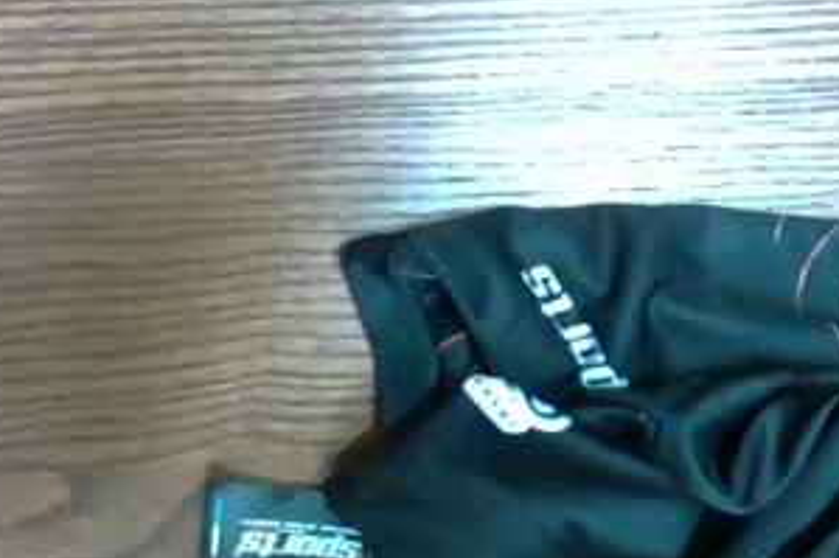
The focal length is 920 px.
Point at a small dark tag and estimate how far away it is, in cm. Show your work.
Position in the image: (282, 550)
Opposite edges: (208, 535), (362, 545)
Apparent span = √((362 − 208)² + (545 − 535)²) = 154 px
Physical span ≈ 4.1 cm
Depth = focal length × physical span ÷ apparent span = 920 × 4.1 ÷ 154 = 24.5 cm
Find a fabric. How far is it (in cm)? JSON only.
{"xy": [812, 478], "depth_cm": 25.0}
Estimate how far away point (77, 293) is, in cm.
22.7
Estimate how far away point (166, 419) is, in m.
0.236
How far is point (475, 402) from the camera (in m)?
0.238
